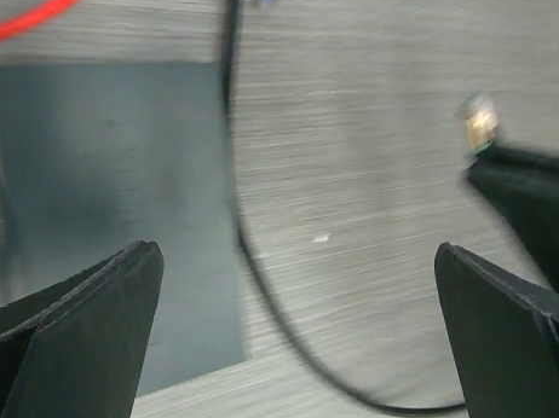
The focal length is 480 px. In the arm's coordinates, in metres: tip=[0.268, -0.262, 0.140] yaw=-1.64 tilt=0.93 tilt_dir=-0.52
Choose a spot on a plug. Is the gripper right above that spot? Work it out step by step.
Plug: pixel (480, 127)
Where the gripper would land: (199, 224)
Offset right in the picture ~ 0.097 m
Offset up in the picture ~ 0.046 m
Picture right, in the arm's axes = (cos(yaw), sin(yaw)) = (cos(-1.64), sin(-1.64)) = (-0.069, -0.998)
Picture up, in the arm's axes = (-sin(yaw), cos(yaw)) = (0.998, -0.069)
Move = offset right * picture right + offset up * picture up = 0.097 * (-0.069, -0.998) + 0.046 * (0.998, -0.069) = (0.039, -0.100) m
New position = tip + move = (0.268, -0.262) + (0.039, -0.100) = (0.307, -0.362) m
Distance to move = sqrt(0.039**2 + (-0.100)**2) = 0.107 m
Lined up (within 0.02 m)? 0.107 >= 0.02, so no
